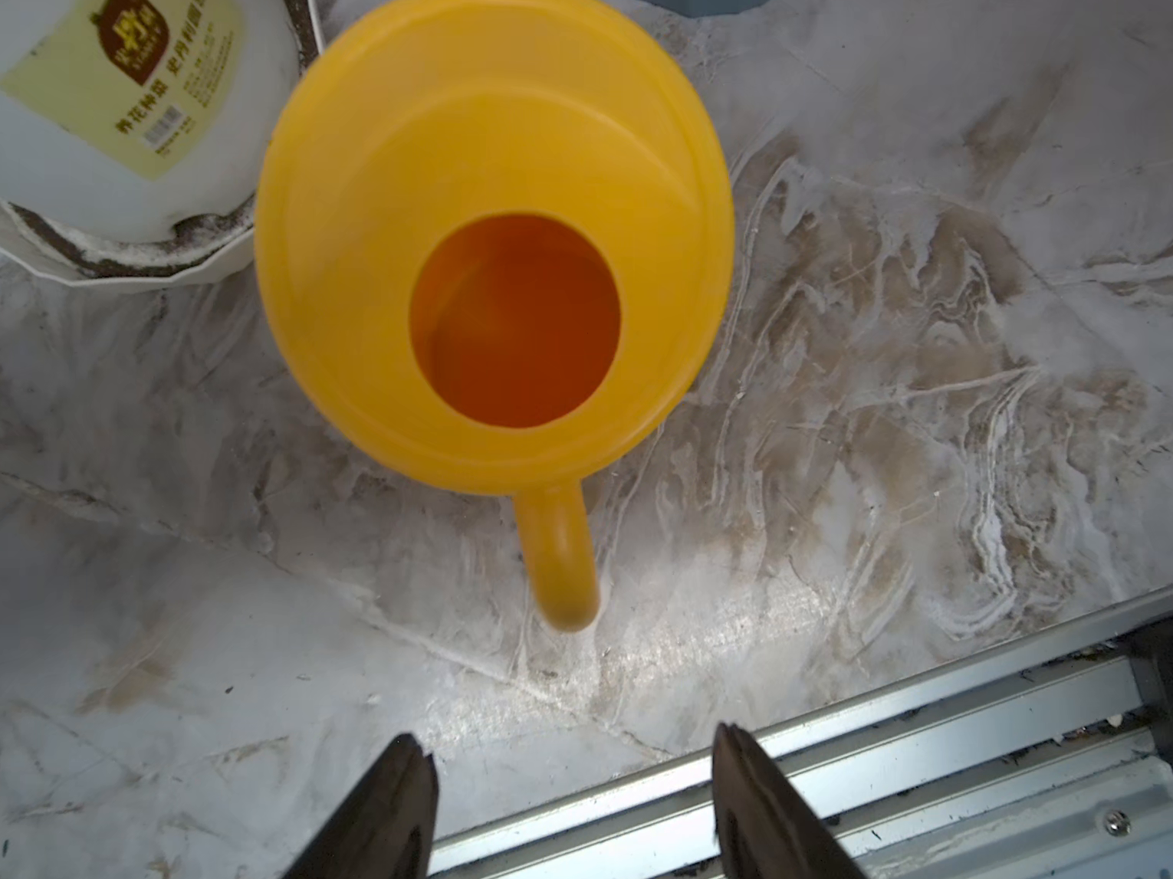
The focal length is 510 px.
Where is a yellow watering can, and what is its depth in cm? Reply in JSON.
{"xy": [494, 199], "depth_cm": 10.0}
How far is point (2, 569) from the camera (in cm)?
21.8
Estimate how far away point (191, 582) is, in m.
0.218
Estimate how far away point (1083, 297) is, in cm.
21.5
